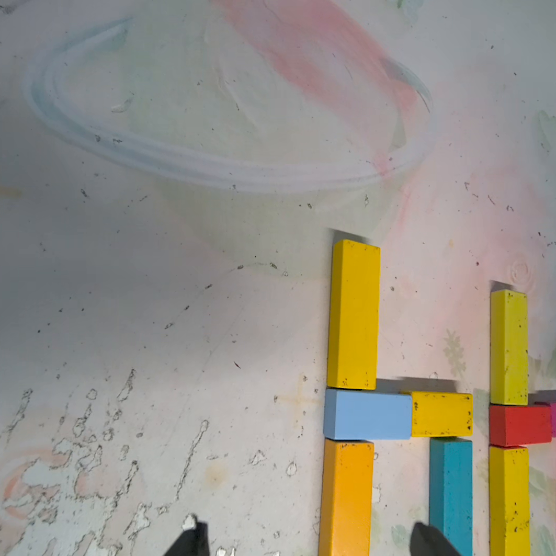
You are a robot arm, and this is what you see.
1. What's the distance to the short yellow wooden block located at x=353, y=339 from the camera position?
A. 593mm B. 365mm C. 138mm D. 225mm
D.
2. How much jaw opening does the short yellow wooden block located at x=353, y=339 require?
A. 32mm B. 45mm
A.
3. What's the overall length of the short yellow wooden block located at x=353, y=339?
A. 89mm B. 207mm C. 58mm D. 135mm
A.
